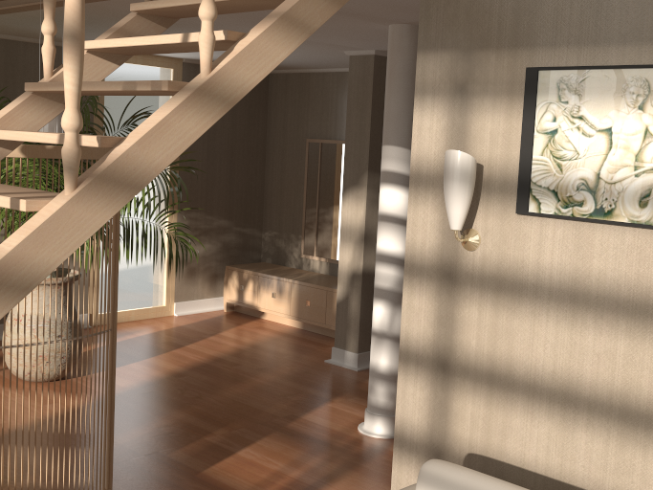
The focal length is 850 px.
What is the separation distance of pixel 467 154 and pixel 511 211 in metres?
0.25

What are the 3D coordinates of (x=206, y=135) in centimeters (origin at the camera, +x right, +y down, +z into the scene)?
(-115, -105, 812)

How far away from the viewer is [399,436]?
3.28 m

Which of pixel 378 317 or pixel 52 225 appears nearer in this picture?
pixel 52 225

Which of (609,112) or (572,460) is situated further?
(572,460)

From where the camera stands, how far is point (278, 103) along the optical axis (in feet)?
27.9

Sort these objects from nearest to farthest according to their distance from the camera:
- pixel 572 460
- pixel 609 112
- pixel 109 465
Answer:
pixel 609 112 < pixel 572 460 < pixel 109 465

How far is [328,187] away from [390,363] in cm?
335

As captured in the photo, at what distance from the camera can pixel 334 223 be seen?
8.05 meters

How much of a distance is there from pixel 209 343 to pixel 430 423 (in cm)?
416

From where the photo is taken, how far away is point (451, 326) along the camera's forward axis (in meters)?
3.07

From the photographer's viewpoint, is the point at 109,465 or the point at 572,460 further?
the point at 109,465

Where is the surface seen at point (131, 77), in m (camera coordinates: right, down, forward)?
(-1.71, -1.48, 7.48)

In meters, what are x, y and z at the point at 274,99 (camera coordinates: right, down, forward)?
(-0.52, -1.47, 8.55)

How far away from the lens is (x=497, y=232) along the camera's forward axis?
9.57ft

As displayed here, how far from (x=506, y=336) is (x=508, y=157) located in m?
0.61

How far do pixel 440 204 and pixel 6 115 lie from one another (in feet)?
5.15

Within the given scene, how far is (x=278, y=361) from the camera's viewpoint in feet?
21.7

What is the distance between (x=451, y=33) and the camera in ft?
9.86

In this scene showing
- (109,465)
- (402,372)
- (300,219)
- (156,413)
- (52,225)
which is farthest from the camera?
(300,219)

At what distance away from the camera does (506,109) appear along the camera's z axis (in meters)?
2.87

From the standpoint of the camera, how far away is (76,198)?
2.20m

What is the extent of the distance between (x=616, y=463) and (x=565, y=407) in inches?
9.1
